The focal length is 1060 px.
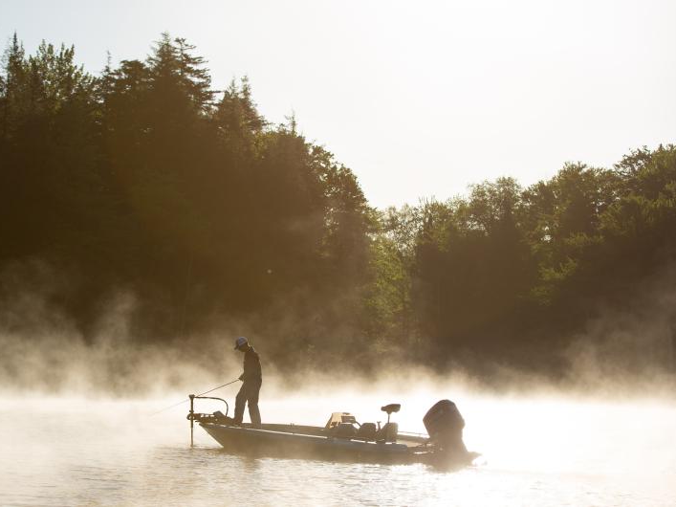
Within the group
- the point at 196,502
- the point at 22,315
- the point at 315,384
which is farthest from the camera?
the point at 315,384

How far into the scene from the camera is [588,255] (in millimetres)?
76504

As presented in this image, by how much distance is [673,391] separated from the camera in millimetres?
68437

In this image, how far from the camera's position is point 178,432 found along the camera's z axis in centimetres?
3446

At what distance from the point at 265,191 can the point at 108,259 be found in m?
12.5

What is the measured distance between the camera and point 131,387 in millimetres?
56762

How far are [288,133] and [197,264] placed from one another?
471 inches

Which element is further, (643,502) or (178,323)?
(178,323)

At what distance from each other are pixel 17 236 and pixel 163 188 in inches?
397

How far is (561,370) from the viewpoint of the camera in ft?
253

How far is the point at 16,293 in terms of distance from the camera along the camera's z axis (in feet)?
197

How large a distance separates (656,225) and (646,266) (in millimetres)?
2907

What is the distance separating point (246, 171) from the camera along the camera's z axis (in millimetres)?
71885

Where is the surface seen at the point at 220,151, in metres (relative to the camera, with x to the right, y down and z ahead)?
(-8.00, -6.93, 71.70)

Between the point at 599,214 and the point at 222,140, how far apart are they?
2908 centimetres

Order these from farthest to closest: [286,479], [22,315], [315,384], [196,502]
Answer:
1. [315,384]
2. [22,315]
3. [286,479]
4. [196,502]

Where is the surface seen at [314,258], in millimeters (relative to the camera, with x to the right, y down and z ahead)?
(-1671, 366, 73675)

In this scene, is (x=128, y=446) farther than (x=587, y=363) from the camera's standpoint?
No

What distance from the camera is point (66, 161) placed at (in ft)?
208

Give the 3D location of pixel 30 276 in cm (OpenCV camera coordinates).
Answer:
(-1789, 136, 6084)

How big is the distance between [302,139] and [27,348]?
26.2 metres

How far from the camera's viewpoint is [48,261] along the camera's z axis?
6128 centimetres
